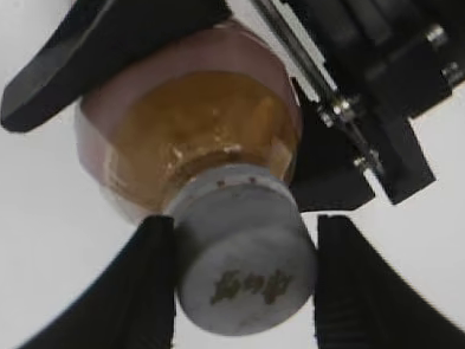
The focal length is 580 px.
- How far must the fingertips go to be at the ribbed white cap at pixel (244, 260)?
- 0.7 inches
